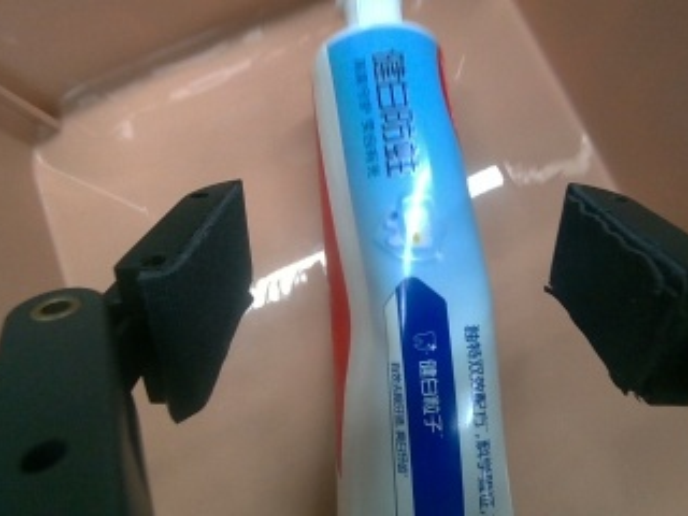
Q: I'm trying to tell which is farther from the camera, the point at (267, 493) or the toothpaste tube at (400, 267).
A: The point at (267, 493)
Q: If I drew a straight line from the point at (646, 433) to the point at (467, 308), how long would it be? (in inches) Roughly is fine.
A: About 3 inches
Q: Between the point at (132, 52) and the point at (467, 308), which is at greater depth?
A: The point at (132, 52)
